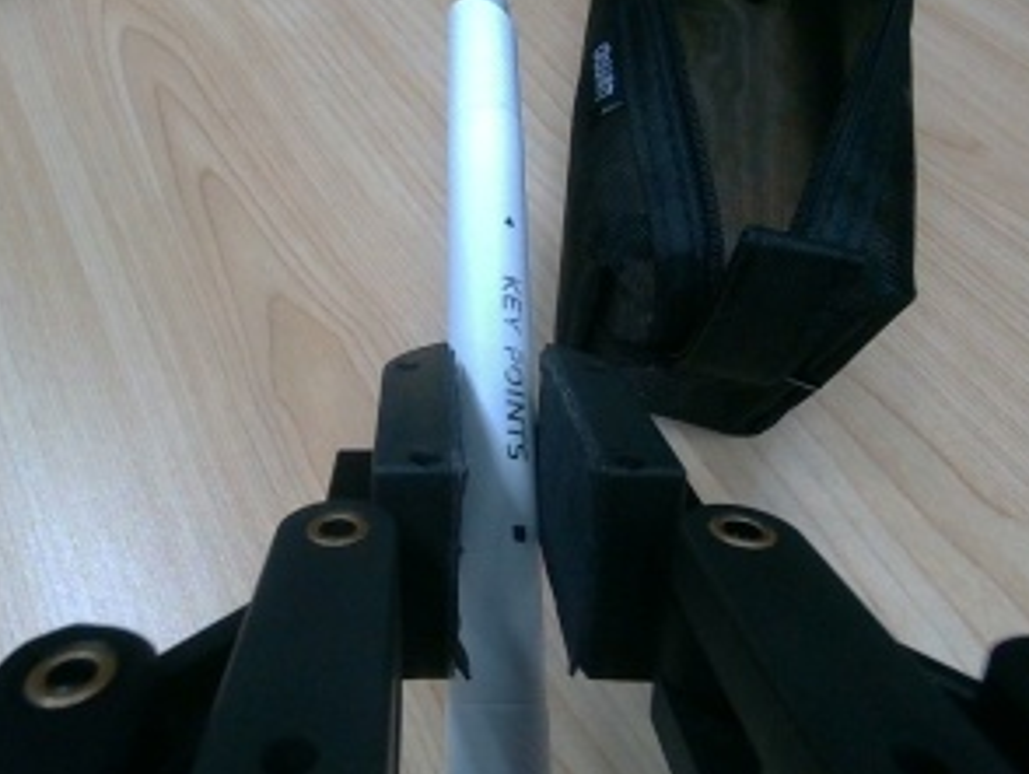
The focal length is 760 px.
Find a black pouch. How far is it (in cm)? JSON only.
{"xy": [736, 274], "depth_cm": 12.6}
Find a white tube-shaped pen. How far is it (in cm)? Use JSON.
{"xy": [498, 712], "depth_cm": 9.0}
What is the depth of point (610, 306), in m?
0.163
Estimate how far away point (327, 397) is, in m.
0.205
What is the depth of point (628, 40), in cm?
16.7
